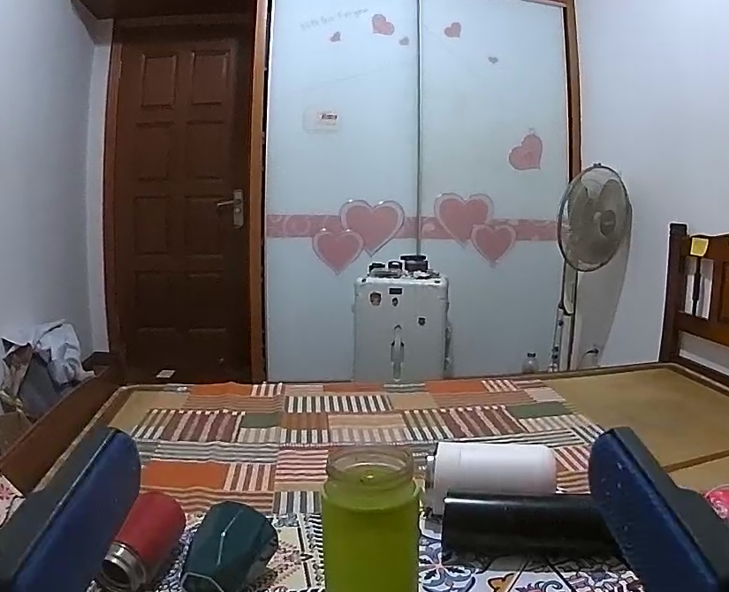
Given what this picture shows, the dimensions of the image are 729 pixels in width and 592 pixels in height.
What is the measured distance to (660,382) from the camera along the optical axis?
5.263ft

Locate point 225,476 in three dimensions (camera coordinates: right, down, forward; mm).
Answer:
(-278, 365, 1028)

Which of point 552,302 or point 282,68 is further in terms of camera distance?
point 552,302

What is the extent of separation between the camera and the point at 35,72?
1934 mm

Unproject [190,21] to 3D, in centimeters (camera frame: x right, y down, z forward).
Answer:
(-99.8, -155.9, 270.8)

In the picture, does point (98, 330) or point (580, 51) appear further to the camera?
point (98, 330)

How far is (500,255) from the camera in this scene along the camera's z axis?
98.40 inches

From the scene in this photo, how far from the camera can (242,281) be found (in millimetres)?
2943

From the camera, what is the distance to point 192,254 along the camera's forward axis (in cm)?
289.6

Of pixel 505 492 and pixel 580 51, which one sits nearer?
pixel 505 492

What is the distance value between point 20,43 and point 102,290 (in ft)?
4.933

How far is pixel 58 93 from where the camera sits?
223.2 cm

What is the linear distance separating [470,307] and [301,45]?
1.437 meters

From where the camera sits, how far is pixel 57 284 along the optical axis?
238.9 cm

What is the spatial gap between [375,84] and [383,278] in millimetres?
911

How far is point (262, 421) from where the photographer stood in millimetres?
1331

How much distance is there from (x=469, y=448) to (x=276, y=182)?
1967 millimetres

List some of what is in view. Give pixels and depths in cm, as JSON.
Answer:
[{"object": "dark green cup", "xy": [229, 557], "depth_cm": 40.2}, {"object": "white bottle", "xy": [494, 468], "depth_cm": 53.3}, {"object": "black bottle", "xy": [520, 523], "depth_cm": 46.6}, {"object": "fan", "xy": [593, 221], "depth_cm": 197.9}, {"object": "suitcase", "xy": [401, 327], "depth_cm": 209.7}, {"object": "red bottle", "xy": [142, 541], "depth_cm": 41.9}]
